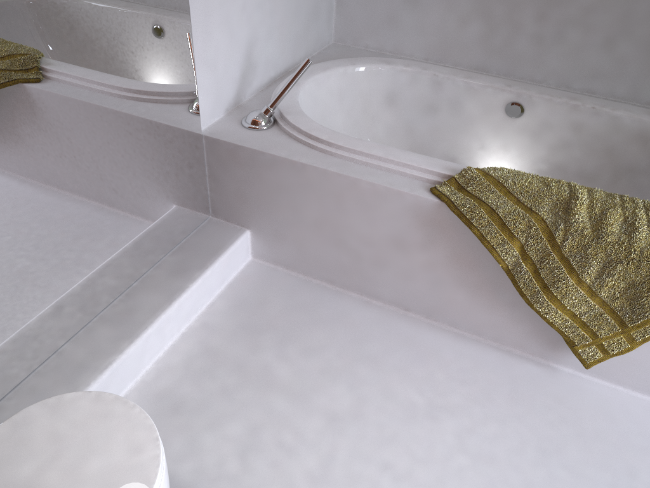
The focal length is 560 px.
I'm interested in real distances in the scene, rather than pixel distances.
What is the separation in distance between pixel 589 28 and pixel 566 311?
3.92ft

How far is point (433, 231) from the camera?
1.64 metres

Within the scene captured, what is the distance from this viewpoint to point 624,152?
2.10 meters

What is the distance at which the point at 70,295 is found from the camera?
4.87 feet

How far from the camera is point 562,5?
6.92 feet

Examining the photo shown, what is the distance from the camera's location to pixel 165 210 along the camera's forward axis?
5.76ft

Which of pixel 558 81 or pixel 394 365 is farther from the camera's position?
pixel 558 81

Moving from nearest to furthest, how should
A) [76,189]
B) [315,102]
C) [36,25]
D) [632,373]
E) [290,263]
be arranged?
[36,25] < [76,189] < [632,373] < [290,263] < [315,102]

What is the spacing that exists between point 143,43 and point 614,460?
5.35 feet

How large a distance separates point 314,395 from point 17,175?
0.93 meters

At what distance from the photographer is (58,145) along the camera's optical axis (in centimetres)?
130

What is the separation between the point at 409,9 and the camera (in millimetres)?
2357

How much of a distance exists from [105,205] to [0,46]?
49 centimetres

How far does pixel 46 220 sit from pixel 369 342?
3.19 ft

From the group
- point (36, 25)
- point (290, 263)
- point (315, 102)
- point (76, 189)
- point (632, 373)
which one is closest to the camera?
point (36, 25)

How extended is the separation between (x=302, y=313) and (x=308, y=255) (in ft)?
0.67

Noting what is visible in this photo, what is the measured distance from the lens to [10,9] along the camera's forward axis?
109 cm

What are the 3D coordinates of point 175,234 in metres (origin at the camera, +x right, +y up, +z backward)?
(-0.49, 0.03, -1.85)

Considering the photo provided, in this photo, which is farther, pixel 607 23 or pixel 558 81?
pixel 558 81

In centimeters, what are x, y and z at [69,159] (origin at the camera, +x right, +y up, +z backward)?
(-61, 20, -134)

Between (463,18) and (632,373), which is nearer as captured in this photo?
(632,373)

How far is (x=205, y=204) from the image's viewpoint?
6.43 ft

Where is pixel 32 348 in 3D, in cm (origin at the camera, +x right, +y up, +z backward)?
(-73, -26, -142)
